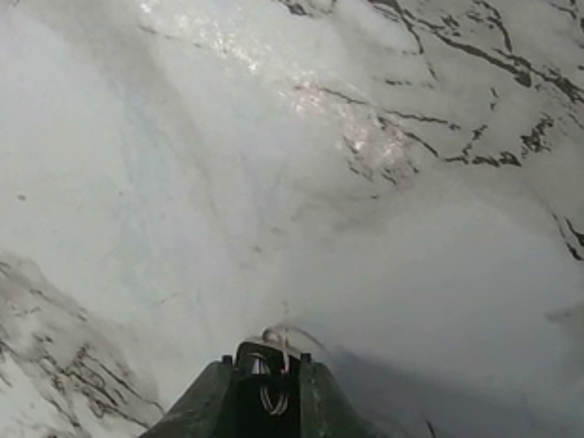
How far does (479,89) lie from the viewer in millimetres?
122

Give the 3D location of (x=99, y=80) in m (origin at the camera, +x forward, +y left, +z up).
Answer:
(0.160, 0.041, 0.029)

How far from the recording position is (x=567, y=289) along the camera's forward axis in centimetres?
12.4

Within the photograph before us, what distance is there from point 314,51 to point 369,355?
0.06m

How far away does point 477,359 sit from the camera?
0.443 feet

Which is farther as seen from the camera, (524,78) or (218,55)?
(218,55)

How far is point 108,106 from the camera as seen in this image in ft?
0.53

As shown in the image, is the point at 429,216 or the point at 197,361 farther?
the point at 197,361

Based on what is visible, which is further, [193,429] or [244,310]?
[244,310]

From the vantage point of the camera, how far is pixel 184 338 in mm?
169

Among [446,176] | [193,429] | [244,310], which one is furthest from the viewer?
[244,310]

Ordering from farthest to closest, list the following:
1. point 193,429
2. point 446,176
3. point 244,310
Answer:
point 244,310
point 446,176
point 193,429

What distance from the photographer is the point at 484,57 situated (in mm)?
121

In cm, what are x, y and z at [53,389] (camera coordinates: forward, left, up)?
(19.7, 6.4, -4.6)

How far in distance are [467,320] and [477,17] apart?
0.05 m

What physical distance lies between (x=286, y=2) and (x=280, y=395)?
7.7 cm

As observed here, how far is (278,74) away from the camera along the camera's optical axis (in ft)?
0.46

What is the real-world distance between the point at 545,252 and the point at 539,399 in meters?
0.03

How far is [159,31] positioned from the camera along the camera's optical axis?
0.15 m

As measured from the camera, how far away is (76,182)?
0.562 feet

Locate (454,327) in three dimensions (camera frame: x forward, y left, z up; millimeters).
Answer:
(136, -30, -20)

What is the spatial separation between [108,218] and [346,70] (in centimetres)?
6.8

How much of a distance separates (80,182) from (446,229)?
8.6cm
